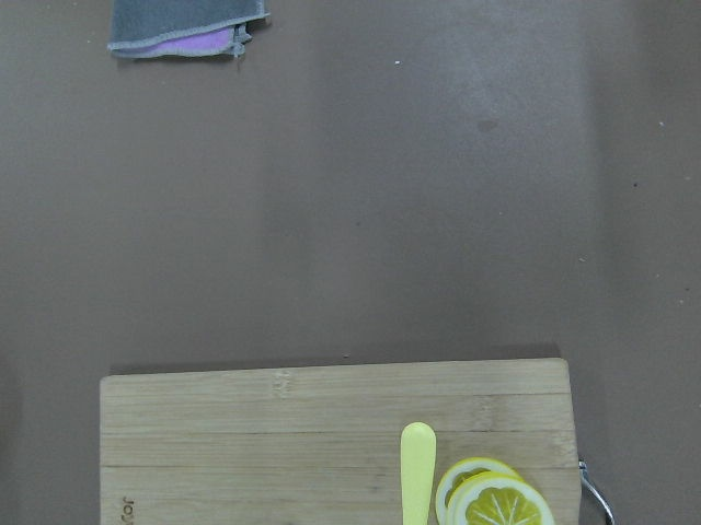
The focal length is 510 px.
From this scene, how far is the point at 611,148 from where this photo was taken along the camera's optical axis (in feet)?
1.107

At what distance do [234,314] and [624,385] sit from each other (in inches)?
10.66

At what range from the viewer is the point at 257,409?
352mm

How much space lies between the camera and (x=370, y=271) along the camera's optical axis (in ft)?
1.191

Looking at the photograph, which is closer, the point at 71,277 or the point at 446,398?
the point at 446,398

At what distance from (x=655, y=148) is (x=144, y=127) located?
1.247 feet

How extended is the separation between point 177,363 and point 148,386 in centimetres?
2.6

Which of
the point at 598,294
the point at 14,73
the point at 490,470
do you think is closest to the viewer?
the point at 490,470

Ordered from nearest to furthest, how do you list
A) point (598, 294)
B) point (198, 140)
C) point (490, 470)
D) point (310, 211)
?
point (490, 470)
point (598, 294)
point (310, 211)
point (198, 140)

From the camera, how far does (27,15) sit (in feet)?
1.479

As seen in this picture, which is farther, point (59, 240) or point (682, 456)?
point (59, 240)

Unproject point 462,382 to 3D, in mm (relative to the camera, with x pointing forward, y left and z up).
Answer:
(326, -71, -78)

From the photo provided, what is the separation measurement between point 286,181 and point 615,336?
251 millimetres

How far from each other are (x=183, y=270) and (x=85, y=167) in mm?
128

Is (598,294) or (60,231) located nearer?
(598,294)

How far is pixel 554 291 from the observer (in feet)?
1.101

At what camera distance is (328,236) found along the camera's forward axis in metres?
0.372

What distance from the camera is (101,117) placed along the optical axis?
0.424 metres

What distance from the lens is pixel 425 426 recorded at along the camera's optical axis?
32.2 centimetres

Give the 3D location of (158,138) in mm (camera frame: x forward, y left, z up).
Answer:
(410, 157, 99)

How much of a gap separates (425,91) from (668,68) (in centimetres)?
16.1

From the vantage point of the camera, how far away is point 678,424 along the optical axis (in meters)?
0.313

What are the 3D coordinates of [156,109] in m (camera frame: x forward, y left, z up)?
(0.413, 0.160, 0.124)
